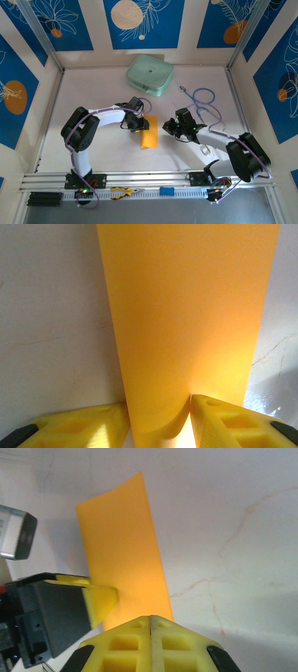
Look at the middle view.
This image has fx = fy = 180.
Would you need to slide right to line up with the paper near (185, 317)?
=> yes
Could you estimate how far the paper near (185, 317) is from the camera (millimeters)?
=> around 81 mm
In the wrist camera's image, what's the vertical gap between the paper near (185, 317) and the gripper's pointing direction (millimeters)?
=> 44 mm up
